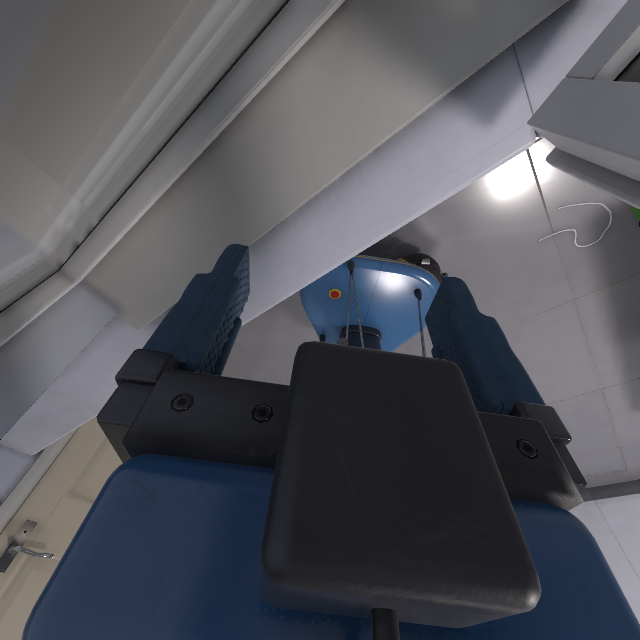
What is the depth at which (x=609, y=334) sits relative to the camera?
1574mm

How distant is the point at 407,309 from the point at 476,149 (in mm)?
815

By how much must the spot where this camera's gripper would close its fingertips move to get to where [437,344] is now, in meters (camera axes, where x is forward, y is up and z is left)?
(-0.013, -0.030, -0.044)

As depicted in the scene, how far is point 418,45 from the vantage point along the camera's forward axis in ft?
1.160

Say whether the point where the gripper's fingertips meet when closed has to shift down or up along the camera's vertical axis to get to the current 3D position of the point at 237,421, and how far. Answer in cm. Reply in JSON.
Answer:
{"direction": "down", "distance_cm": 4.0}

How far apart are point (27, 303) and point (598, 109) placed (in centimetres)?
73.9

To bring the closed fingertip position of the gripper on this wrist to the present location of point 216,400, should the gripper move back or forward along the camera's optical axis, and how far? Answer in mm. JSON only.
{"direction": "back", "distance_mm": 88}

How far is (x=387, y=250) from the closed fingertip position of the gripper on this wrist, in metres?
1.268

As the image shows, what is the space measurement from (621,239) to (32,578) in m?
2.597

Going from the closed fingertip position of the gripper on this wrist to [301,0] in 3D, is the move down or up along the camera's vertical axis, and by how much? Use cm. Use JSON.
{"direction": "up", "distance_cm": 29.7}

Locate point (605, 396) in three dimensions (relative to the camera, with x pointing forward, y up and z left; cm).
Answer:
(188.1, -47.0, -175.5)

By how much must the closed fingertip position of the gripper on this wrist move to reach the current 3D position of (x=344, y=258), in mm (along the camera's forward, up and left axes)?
(412, 96, -34)

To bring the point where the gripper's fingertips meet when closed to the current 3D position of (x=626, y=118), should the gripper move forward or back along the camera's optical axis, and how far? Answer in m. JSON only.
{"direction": "forward", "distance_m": 0.079}

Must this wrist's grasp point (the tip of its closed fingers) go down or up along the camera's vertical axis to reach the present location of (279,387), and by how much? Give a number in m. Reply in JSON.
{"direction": "down", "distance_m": 0.035}

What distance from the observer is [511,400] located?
9.4 cm

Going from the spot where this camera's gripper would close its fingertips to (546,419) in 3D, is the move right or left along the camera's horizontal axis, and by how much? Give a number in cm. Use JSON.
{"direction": "right", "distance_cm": 5.3}

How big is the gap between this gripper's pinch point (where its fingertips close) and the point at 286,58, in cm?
33.5

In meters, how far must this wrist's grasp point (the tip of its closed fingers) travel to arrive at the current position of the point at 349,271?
0.990

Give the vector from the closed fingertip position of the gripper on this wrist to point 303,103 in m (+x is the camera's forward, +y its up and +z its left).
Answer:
(0.239, 0.262, 0.033)

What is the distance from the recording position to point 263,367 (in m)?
1.921
